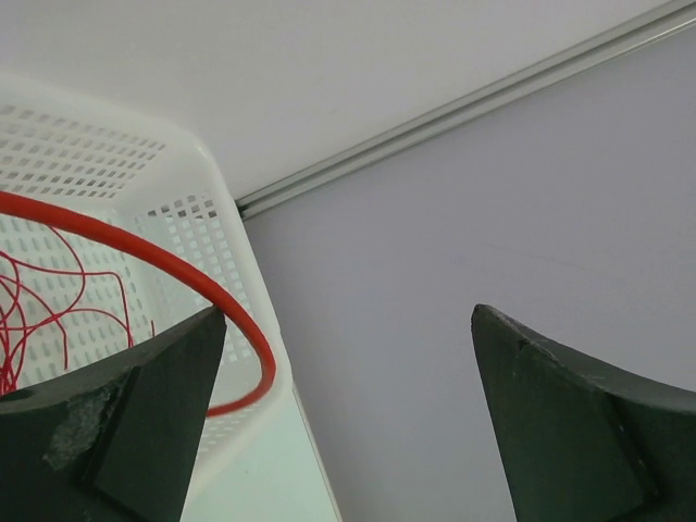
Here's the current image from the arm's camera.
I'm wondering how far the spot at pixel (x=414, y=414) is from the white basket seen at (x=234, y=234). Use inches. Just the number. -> 15.6
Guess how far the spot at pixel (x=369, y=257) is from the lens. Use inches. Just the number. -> 24.8
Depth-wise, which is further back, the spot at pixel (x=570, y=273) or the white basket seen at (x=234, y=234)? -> spot at pixel (x=570, y=273)
